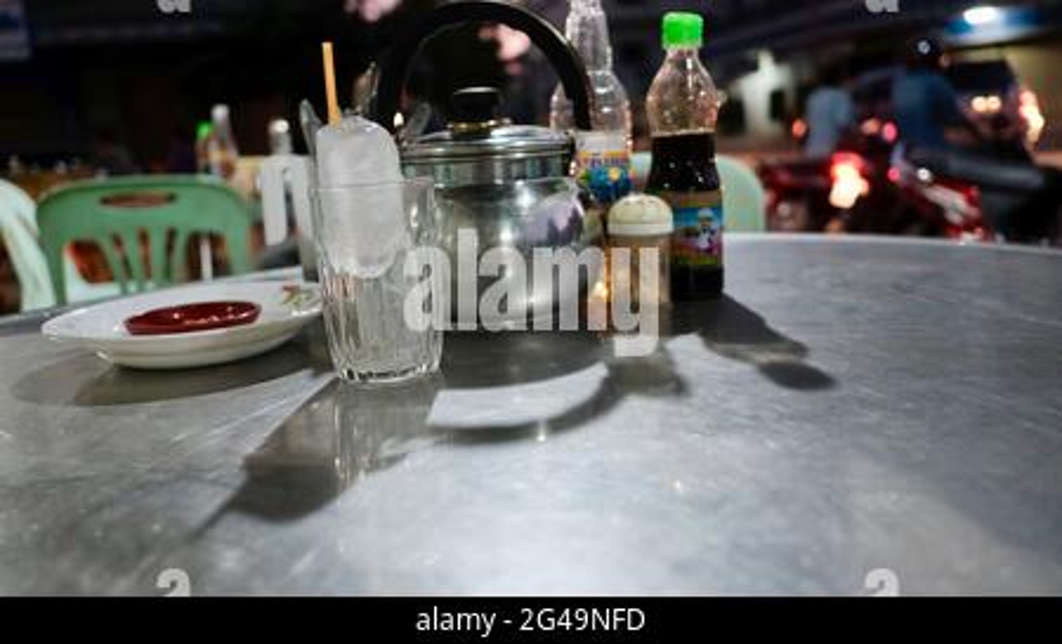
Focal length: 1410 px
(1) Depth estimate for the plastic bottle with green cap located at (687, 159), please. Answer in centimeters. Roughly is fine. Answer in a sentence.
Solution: The plastic bottle with green cap located at (687, 159) lies at roughly 111cm from the camera.
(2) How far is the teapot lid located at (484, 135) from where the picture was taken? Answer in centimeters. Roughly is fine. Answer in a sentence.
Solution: The camera is separated from the teapot lid located at (484, 135) by 102cm.
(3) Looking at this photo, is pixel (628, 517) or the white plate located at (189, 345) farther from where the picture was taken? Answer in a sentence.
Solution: In terms of distance to the camera, between pixel (628, 517) and the white plate located at (189, 345) the larger belongs to the white plate located at (189, 345).
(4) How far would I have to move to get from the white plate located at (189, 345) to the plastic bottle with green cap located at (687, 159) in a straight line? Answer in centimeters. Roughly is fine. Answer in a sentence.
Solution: The actual distance between the white plate located at (189, 345) and the plastic bottle with green cap located at (687, 159) is close to 41cm.
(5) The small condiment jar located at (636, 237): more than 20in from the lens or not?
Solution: yes
